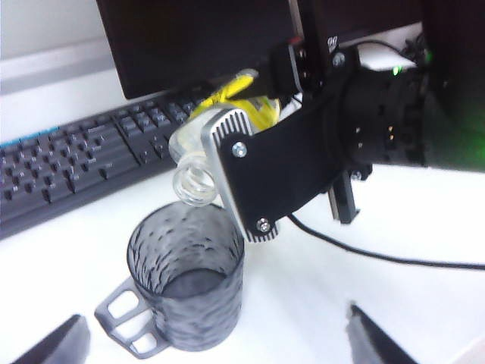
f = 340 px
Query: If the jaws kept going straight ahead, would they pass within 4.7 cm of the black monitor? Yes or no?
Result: No.
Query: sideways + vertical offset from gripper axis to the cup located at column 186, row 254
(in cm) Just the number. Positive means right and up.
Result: (-4.8, -12.3)
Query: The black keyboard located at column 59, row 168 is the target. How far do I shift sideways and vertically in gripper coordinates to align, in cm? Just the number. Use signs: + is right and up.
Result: (-20.3, -9.2)
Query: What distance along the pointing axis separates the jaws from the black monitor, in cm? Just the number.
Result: 31.9
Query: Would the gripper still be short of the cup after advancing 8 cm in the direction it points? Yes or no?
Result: Yes.
